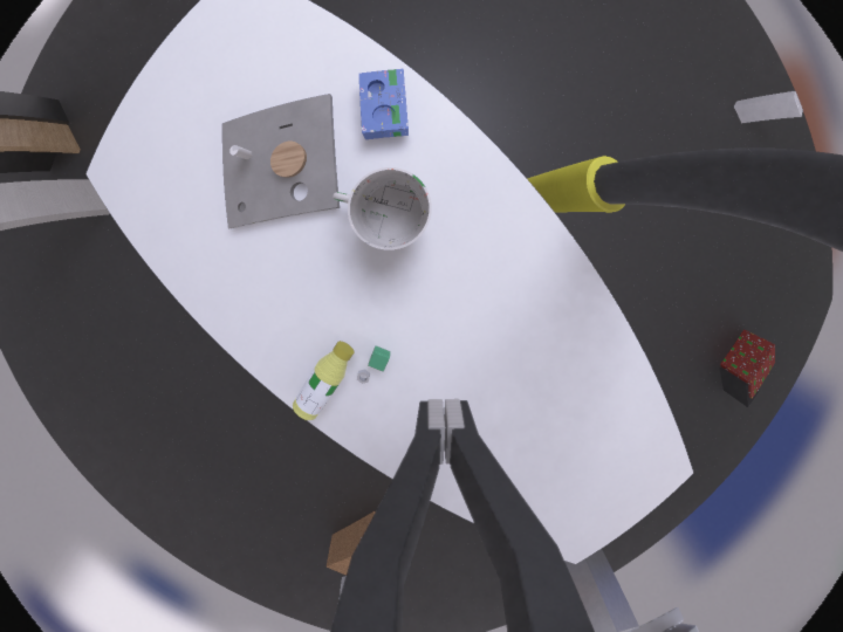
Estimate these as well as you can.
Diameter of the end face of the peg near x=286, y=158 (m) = 0.05
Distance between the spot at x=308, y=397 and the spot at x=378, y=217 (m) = 0.29
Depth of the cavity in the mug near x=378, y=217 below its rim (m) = 0.09
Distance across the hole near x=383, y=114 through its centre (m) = 0.03
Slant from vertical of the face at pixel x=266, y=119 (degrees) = 90
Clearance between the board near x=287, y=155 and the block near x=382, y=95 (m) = 0.04
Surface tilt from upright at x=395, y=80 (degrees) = 90
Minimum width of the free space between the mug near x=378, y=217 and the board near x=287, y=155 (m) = 0.02
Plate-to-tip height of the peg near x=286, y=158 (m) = 0.01
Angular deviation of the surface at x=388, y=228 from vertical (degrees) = 90
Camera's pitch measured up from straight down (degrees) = 18
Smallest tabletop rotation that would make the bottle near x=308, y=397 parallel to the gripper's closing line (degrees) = 53
